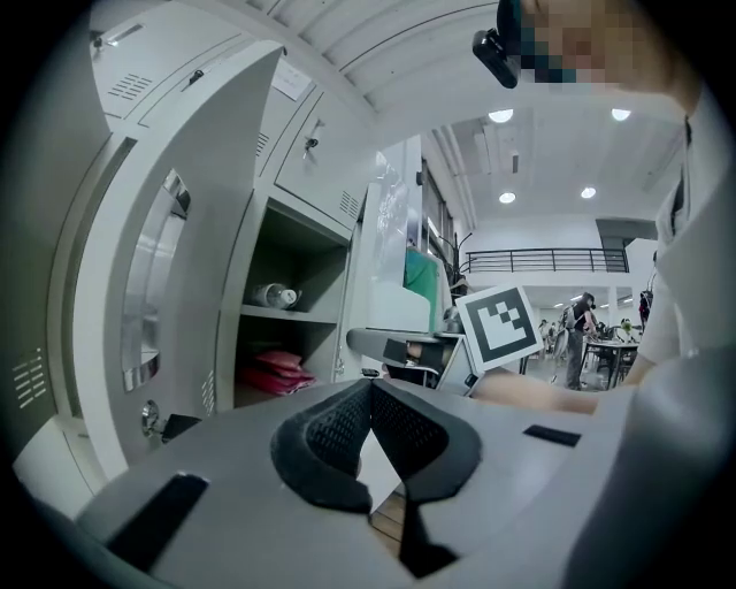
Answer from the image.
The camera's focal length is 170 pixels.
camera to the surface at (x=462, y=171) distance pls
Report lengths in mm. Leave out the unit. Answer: 3661
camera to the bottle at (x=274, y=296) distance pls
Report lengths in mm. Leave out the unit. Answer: 372
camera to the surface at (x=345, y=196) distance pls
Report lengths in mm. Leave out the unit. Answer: 446
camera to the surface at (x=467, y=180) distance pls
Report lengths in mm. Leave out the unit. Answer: 3891
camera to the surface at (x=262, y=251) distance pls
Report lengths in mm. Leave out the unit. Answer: 573
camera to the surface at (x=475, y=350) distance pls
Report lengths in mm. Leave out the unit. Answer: 123
